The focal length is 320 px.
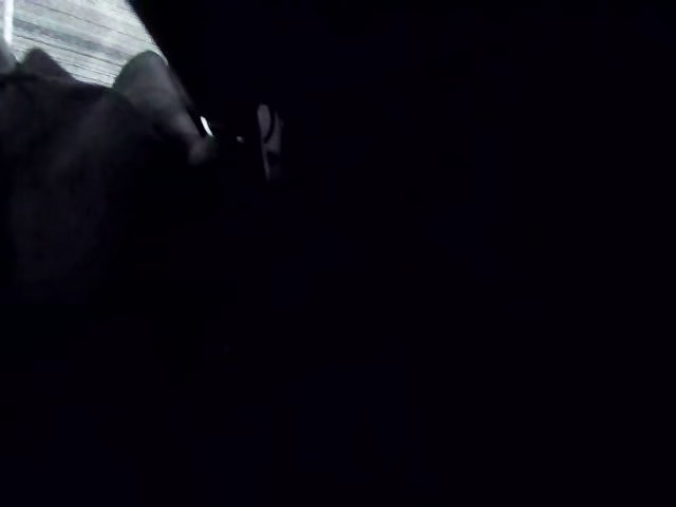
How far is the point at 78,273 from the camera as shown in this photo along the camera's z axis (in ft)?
0.28

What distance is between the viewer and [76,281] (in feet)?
0.27
